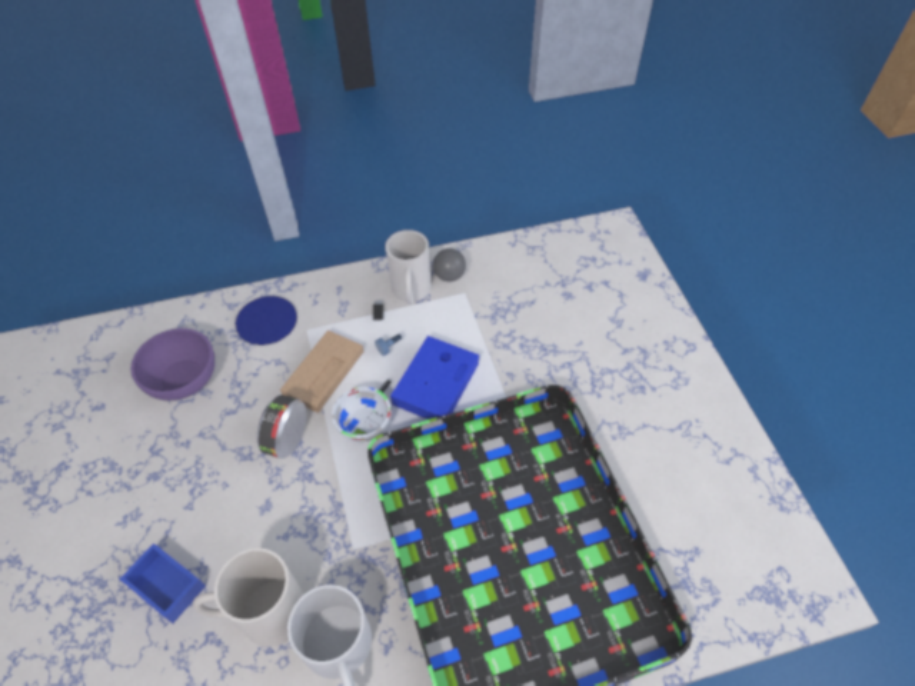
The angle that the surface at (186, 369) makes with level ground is 0 deg.
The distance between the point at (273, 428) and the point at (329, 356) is 17.2 centimeters.
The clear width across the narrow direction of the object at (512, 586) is 29.1 centimeters.
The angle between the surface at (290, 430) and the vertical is 0 deg.
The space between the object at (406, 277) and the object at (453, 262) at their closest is 0.8 centimeters.
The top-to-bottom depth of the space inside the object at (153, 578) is 2.5 centimeters.
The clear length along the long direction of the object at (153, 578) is 7.2 centimeters.
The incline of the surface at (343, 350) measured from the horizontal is 1 deg.
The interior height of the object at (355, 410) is 3.3 centimeters.
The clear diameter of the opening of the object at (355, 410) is 7.5 centimeters.
